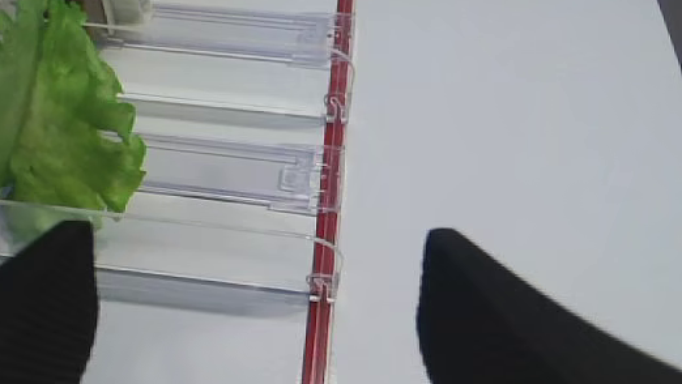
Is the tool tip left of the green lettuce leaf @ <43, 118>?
No

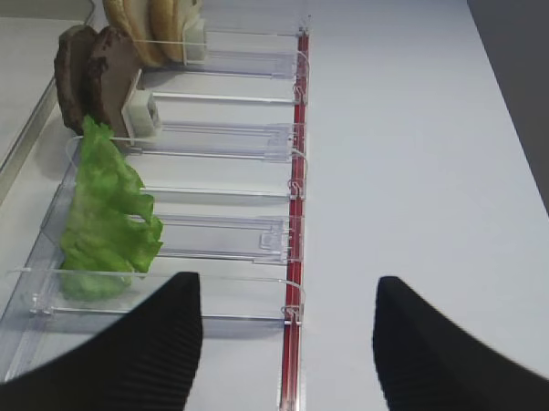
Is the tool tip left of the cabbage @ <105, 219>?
No

